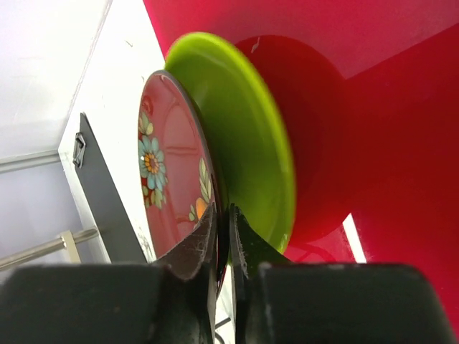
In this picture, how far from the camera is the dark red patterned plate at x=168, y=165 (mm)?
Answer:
From the look of it, the dark red patterned plate at x=168, y=165 is 217 mm from the camera.
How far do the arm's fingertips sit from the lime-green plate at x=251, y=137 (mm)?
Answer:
From the end effector fingertips to the lime-green plate at x=251, y=137 it is 44 mm.
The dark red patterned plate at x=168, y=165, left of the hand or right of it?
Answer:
Measured against the claw, the dark red patterned plate at x=168, y=165 lies left.
